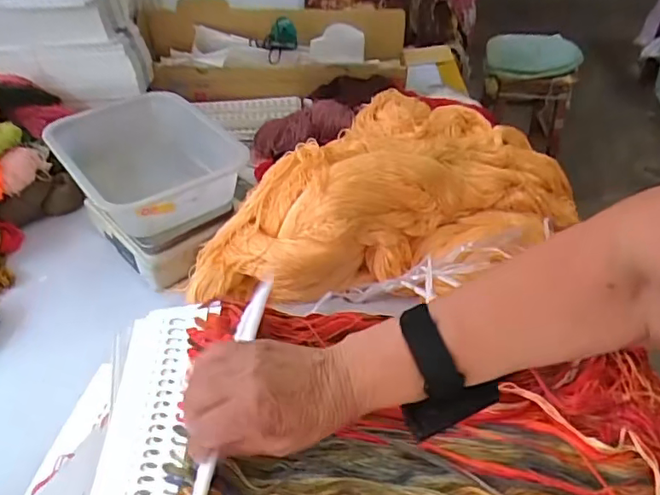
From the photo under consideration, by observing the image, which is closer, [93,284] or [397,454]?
[397,454]

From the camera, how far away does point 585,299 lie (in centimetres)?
33.3

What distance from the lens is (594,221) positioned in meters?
0.34

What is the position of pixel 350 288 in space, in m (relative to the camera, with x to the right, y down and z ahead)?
(0.025, 0.052, 0.692)

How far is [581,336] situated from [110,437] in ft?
1.27

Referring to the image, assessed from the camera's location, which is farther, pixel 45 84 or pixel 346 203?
pixel 45 84

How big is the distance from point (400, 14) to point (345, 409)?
3.353ft

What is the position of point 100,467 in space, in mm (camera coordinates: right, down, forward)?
(-191, 182, 456)

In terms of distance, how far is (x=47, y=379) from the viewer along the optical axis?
0.64 meters

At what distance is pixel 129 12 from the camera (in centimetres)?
100.6

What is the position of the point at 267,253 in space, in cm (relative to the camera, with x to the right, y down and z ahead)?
(-7.4, 0.7, 64.9)

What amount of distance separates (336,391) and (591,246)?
0.19 m

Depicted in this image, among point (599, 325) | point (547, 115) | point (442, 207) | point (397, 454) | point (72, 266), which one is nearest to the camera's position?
point (599, 325)

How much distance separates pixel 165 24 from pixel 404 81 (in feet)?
1.66

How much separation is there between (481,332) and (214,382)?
0.598ft

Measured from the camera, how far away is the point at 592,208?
2574 millimetres

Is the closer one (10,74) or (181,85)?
(10,74)

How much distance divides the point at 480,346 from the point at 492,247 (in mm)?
322

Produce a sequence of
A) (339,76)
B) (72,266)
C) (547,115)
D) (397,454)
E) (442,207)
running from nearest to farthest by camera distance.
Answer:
(397,454)
(442,207)
(72,266)
(339,76)
(547,115)

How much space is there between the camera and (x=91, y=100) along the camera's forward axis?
3.350 ft

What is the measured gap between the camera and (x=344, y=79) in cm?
109.6

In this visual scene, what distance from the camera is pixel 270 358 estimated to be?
0.38 metres

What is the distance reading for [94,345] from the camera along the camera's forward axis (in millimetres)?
679
